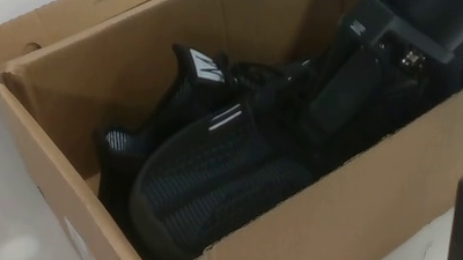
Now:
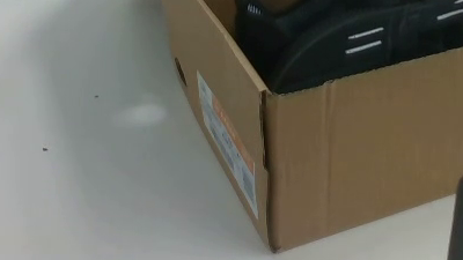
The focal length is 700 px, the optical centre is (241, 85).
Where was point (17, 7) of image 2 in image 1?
out of view
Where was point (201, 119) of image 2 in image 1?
[80, 253]
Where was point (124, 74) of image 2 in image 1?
out of view
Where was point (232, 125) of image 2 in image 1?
out of view
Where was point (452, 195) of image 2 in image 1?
out of view
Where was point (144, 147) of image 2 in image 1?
out of view
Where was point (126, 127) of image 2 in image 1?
out of view
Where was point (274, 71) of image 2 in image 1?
[148, 207]
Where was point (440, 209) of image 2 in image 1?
out of view
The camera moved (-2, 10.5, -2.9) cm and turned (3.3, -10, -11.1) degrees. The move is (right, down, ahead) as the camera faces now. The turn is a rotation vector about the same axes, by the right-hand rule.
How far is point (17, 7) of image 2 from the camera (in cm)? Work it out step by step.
Same point in image 1: out of view, so can't triangulate
Depth ≈ 73.5 cm
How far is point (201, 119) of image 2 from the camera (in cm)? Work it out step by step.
Same point in image 1: (80, 253)
Lens distortion: small
Corrected for the turn = (80, 253) rotated by (-3.3, 10, 11.1) degrees = (170, 269)
Parallax in y = 269 − 119 = 150 px
Pixels from centre = 269 − 85 = 184 px
Depth = (focal length × move down − pixels from centre × move ahead) ÷ parallax = (700 × 10.5 − 184 × (-2.9)) ÷ 150 = (7350 − (-533.6)) ÷ 150 = 7883.6 ÷ 150 = 52.6 cm
